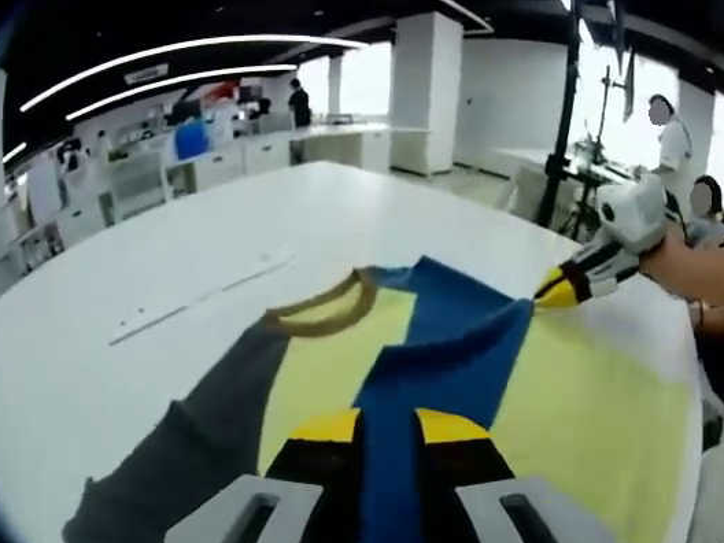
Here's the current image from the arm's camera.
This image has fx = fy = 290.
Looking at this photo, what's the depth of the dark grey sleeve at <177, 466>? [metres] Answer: around 0.148 meters
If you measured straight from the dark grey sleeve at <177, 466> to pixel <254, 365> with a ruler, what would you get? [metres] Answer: around 0.119 meters
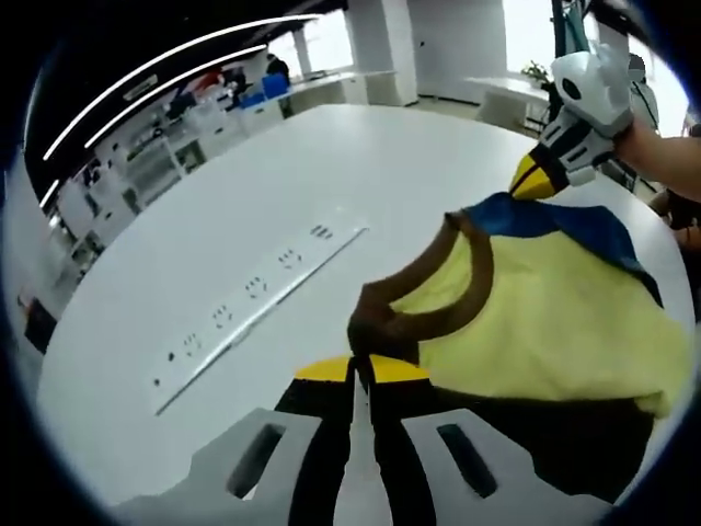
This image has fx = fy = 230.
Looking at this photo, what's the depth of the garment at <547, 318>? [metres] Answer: around 0.130 meters
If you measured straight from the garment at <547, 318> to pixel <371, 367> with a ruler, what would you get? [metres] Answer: around 0.141 meters
